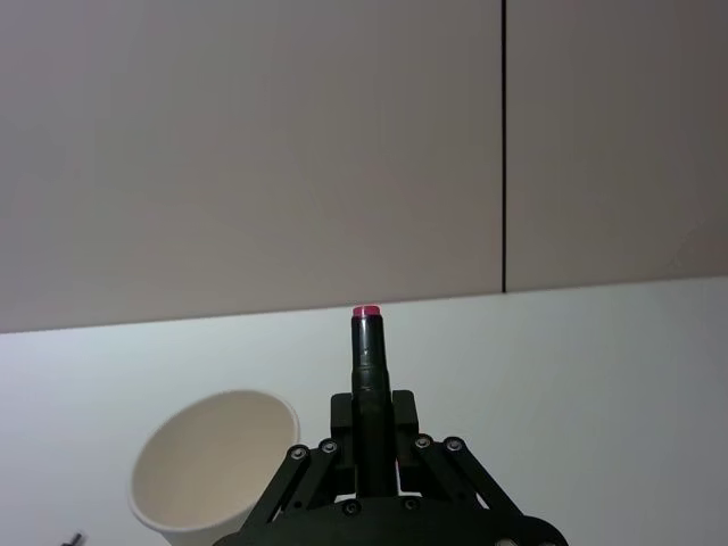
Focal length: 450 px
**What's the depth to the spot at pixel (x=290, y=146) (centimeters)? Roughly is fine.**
45cm

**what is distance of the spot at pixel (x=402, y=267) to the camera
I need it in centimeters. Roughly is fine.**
51cm

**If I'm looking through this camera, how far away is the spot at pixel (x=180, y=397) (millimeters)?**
449mm

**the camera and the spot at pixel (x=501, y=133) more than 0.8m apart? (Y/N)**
N

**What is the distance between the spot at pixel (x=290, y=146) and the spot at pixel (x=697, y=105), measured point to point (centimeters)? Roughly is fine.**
37cm

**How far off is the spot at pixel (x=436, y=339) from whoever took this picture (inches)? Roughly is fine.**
18in

